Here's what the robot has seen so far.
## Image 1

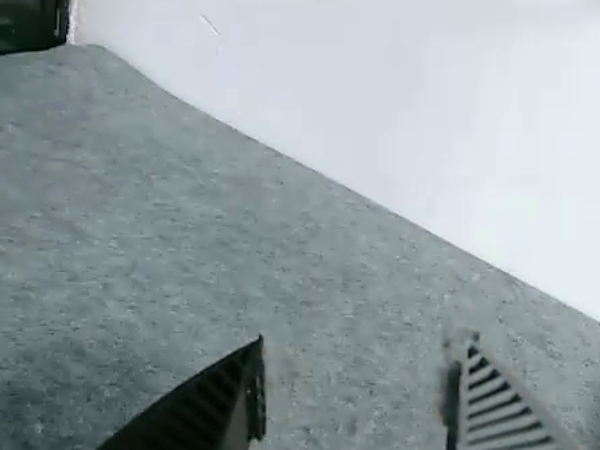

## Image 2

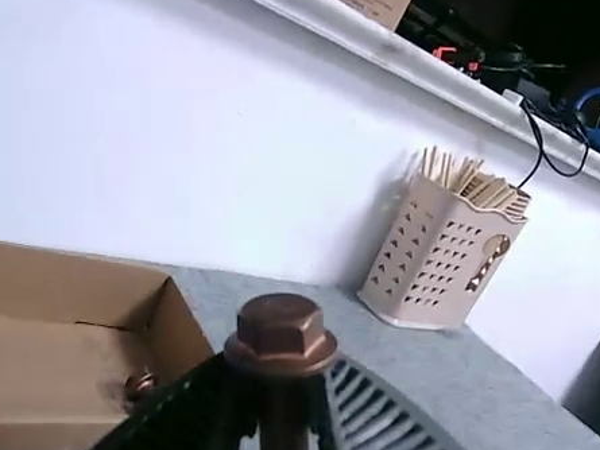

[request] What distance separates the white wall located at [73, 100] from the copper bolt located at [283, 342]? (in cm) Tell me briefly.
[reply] Approximately 43.9 cm.
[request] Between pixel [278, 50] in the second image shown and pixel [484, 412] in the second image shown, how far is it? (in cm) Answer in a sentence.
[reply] It comes to 40.1 cm.
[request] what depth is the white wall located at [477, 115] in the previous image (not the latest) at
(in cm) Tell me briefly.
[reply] 48.5 cm.
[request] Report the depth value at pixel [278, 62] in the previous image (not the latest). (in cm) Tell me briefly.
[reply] Roughly 55.3 cm from the viewpoint.
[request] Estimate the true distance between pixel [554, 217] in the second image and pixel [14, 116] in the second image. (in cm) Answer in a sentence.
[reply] I'd say 78.4 cm.
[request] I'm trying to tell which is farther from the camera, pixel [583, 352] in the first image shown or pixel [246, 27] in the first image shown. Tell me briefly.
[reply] Pixel [246, 27] in the first image shown, I'd say.
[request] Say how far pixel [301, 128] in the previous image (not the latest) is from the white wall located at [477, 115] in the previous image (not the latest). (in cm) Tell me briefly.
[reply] About 15.5 cm.
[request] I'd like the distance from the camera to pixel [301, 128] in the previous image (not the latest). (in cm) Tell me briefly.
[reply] 55.4 cm or so.
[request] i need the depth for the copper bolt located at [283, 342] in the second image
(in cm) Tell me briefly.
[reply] Looks like 11.0 cm.
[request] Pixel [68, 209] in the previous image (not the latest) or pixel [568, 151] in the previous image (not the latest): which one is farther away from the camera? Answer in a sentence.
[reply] Pixel [568, 151] in the previous image (not the latest) is more distant.
